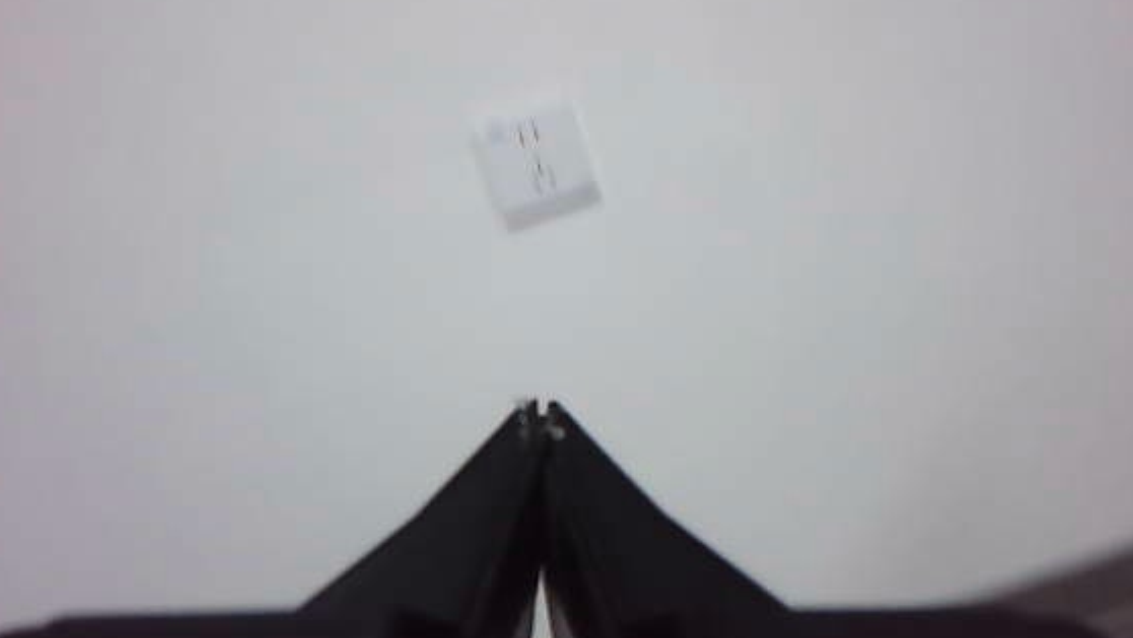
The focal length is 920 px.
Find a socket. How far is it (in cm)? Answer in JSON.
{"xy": [537, 161], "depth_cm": 73.9}
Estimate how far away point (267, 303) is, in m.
0.730
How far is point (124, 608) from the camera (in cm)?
75.3
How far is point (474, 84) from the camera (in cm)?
73.5
